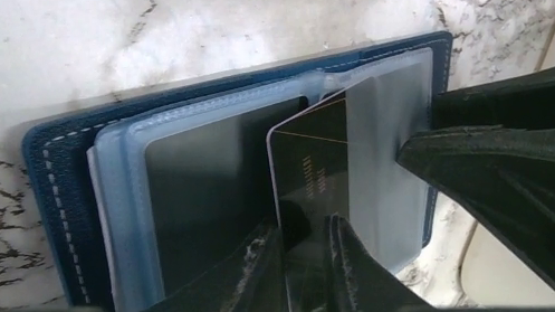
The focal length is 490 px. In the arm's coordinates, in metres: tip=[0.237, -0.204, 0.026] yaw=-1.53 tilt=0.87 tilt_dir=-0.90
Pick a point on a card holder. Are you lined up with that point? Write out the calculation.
Card holder: at (58, 140)
Where the gripper would land if lowered vertically: (298, 222)
Offset right in the image ~ -0.060 m
Offset up in the image ~ 0.040 m
Image right, in the arm's axes = (cos(yaw), sin(yaw)) = (cos(-1.53), sin(-1.53)) = (0.041, -0.999)
Image up, in the arm's axes = (-sin(yaw), cos(yaw)) = (0.999, 0.041)
Move = offset right * image right + offset up * image up = -0.060 * (0.041, -0.999) + 0.040 * (0.999, 0.041) = (0.038, 0.062) m
Goal = tip + move = (0.237, -0.204) + (0.038, 0.062) = (0.275, -0.142) m
Length of the move = sqrt(0.038**2 + 0.062**2) = 0.073 m
Lined up (within 0.02 m)? 0.073 >= 0.02, so no
